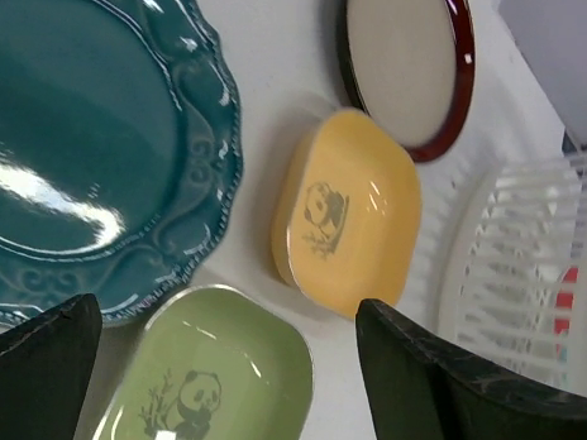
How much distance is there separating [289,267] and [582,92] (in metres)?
0.662

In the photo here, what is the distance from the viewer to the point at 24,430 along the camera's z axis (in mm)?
93

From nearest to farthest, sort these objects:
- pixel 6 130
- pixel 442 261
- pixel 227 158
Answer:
pixel 6 130 → pixel 227 158 → pixel 442 261

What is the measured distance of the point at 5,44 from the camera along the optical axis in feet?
0.728

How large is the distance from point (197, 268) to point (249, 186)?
0.265 ft

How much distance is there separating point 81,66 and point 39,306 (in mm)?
123

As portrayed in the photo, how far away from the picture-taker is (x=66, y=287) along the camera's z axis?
0.760ft

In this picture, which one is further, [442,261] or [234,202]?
[442,261]

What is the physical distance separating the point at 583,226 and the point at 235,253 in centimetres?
31.1

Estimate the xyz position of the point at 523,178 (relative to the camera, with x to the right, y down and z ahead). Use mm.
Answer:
(245, -43, 561)

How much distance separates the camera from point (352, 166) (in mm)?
406

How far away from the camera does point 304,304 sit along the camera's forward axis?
379 millimetres

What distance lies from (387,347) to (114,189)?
19.2 centimetres

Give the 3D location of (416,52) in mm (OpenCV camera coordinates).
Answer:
(112, -154, 480)

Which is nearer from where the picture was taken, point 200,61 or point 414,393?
point 414,393

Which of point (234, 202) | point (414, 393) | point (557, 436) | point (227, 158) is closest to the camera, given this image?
point (557, 436)

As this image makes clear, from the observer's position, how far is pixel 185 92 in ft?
0.945

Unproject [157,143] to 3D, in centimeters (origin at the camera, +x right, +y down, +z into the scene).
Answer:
(-7.8, -4.4, 28.0)

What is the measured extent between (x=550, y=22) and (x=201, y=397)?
0.636 metres

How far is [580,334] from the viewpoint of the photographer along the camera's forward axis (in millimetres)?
401

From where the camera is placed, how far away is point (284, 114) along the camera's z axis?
36.3cm

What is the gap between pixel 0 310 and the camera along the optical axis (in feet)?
0.671

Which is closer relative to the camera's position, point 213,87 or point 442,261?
point 213,87
